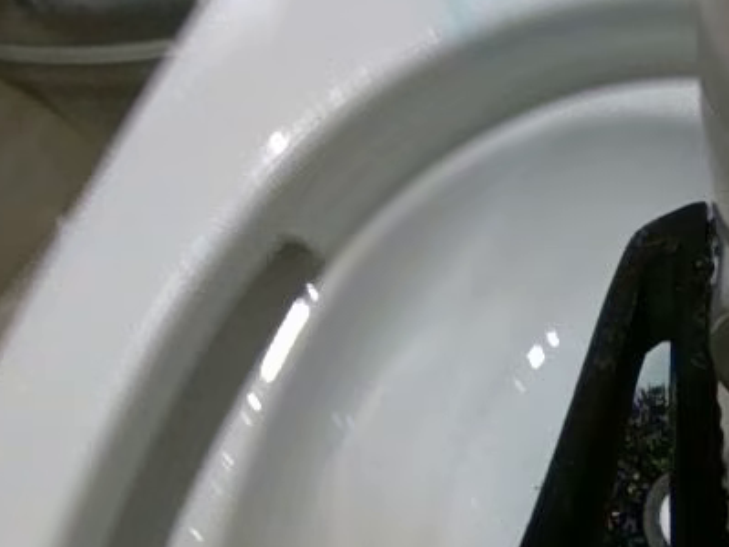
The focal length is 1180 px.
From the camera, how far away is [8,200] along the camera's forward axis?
2.806ft

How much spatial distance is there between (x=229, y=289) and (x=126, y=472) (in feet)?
0.200

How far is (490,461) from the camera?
0.469 metres

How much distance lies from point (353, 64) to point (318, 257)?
7.5cm

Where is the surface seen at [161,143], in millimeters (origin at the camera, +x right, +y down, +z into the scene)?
(-58, -39, 380)

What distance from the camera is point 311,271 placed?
0.415 meters

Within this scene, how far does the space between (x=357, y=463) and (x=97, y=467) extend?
115 mm

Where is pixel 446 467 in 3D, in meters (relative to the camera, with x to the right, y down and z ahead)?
(0.032, 0.074, 0.465)

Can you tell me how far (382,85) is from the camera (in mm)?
364

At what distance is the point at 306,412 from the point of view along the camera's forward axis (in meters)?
0.434

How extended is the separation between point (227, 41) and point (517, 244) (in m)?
0.130

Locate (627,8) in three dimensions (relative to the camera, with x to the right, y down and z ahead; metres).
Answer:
(0.078, -0.081, 0.352)

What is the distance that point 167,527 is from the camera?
40.4 centimetres

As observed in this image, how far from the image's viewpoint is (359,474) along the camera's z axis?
0.454m

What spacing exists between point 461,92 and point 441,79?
1.3 centimetres

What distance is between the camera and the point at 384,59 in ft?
1.193

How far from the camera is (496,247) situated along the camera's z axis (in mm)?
446

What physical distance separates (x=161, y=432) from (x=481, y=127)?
14.0cm
